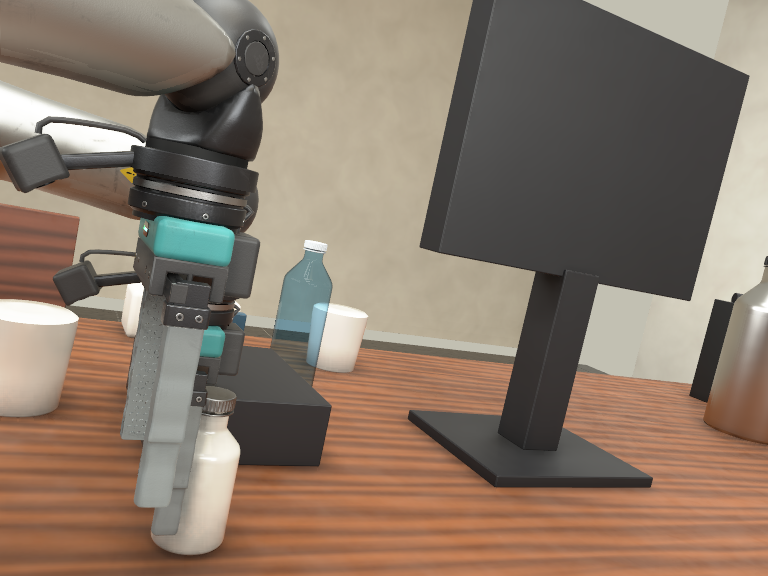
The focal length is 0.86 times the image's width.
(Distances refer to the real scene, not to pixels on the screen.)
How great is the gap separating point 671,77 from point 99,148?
0.742 m

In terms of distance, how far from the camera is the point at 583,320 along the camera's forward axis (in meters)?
0.887

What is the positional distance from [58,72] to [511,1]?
1.937 ft

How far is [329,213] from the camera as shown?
5922 mm

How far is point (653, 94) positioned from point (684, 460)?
22.57 inches

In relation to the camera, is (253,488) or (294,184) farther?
(294,184)

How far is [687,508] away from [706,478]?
176 millimetres

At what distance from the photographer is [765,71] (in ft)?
14.891

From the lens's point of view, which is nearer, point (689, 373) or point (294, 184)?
point (689, 373)

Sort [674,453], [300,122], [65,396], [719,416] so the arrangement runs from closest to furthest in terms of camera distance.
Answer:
1. [65,396]
2. [674,453]
3. [719,416]
4. [300,122]

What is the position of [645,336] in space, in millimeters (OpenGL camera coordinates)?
(2007, -372, -5116)

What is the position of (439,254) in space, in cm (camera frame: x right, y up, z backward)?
(54.1, 32.6, -649.3)

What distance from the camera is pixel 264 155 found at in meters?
5.576

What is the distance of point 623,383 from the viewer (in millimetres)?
1642

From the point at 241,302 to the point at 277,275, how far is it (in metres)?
0.387

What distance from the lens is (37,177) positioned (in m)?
0.325

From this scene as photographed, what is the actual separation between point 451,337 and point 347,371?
5642 millimetres

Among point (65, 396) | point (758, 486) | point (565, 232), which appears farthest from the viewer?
point (758, 486)

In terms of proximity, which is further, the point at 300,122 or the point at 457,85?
the point at 300,122

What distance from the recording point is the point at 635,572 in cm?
63.1

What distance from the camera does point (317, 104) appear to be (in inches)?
223.99

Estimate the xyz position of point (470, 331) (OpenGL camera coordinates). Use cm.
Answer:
(88.6, -44.5, -682.5)

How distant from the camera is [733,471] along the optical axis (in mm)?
1056
